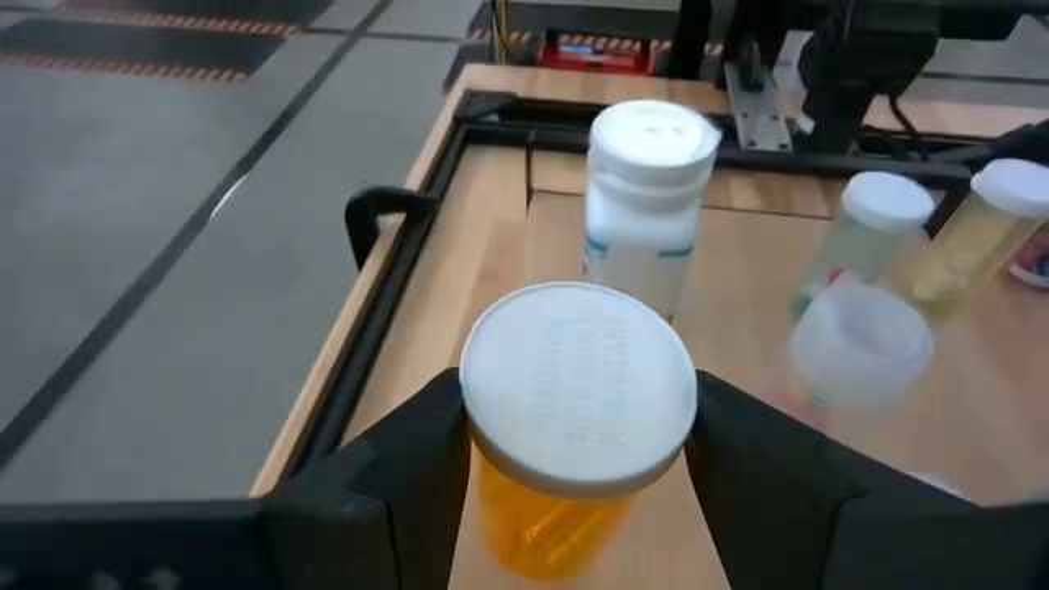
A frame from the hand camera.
Would a student be correct in claiming the camera is closer to the cap at x=577, y=385 than to the white bottle at x=646, y=195? Answer in JSON.
Answer:
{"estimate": "yes"}
If the camera's far clipping plane were pulled steadily inward, which of the white bottle at x=646, y=195 or the orange bottle at x=572, y=428 would get clipped first? Answer in JSON.
Answer:
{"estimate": "the white bottle"}
